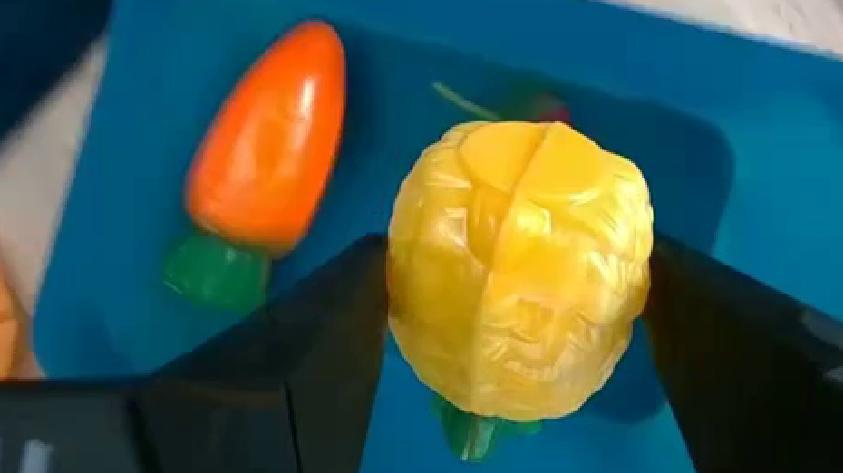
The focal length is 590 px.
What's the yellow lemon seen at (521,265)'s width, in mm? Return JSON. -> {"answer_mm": 41}
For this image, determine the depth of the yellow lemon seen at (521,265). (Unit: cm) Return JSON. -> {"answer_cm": 8.7}
